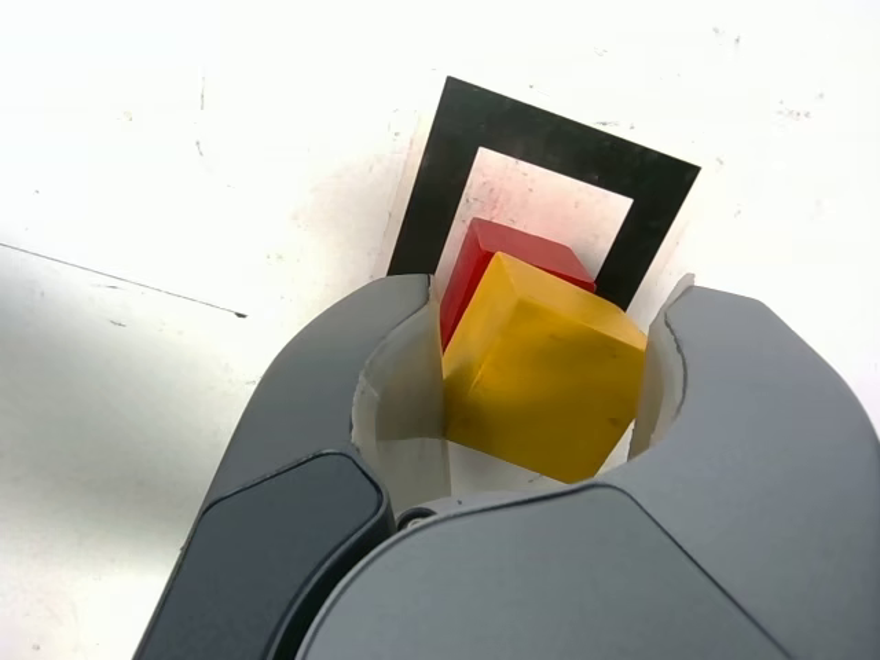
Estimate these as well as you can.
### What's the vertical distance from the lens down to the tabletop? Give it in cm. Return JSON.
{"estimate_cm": 20.0}

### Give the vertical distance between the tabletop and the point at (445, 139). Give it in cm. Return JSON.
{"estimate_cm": 0.0}

